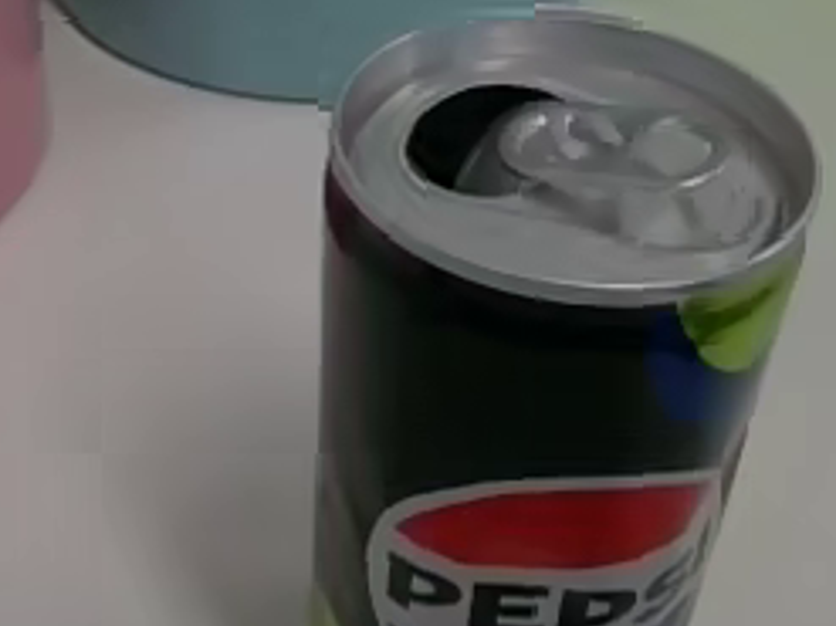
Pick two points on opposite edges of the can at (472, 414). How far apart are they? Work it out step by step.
True size ≈ 4.8 cm
Edge pixels: (324, 377), (731, 479)
Size in pixels = √((731 - 324)² + (479 - 377)²) = 420 px
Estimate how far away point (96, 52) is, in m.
0.341
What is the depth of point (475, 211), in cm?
13.5
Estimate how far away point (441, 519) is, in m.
0.145
